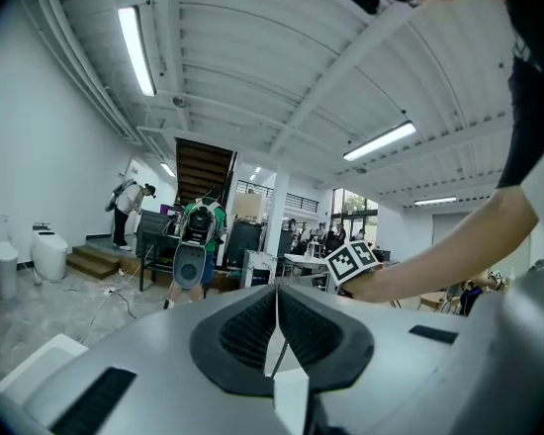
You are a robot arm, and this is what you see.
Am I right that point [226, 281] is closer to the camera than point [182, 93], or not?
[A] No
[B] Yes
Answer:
A
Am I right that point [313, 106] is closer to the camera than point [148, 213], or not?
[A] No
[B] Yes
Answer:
B
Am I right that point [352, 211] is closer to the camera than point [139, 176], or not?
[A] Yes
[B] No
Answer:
B
